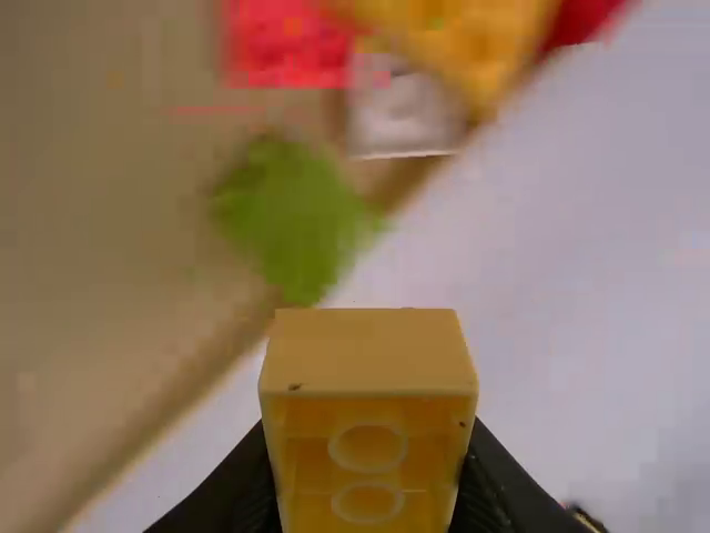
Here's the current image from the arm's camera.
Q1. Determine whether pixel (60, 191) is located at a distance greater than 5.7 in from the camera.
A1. No

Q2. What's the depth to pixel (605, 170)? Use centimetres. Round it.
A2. 21

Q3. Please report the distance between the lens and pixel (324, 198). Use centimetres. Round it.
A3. 12

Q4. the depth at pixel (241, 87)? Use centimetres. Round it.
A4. 12

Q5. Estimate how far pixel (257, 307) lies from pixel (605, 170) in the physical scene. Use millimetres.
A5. 175

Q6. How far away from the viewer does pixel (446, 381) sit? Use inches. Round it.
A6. 3

